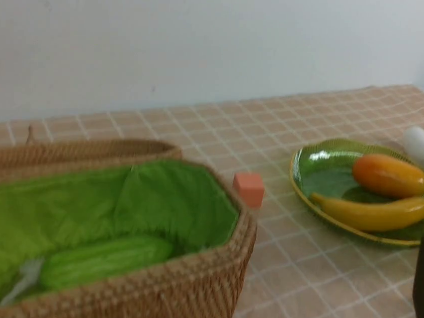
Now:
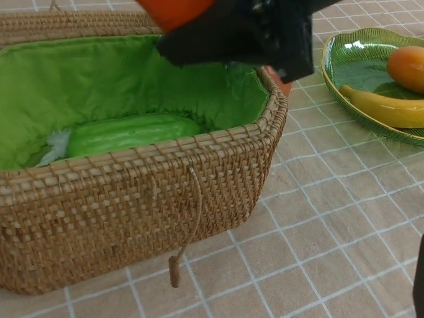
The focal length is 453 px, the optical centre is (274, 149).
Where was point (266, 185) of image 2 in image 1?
[241, 300]
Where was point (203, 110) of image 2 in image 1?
[176, 229]
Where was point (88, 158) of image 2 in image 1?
[59, 293]
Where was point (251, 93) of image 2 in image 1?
[222, 213]
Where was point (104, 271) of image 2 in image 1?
out of view
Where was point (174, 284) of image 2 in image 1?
out of view
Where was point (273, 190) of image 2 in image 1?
[249, 304]
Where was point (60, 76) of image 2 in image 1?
[34, 208]
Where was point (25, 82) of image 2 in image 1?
[0, 217]
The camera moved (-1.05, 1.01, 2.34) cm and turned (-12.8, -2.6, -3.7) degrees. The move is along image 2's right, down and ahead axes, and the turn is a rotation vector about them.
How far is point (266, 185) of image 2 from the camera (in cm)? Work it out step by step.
In image 1: (241, 300)
Lens distortion: small
With the camera's turn undone = (241, 300) rotated by (12.8, 2.6, 3.7) degrees = (257, 192)
Disparity in x = 257 − 266 = -9 px, too small to triangulate
Estimated depth ≈ 50.0 cm
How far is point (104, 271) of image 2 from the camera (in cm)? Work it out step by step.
In image 1: out of view, so can't triangulate
Estimated depth ≈ 37.7 cm
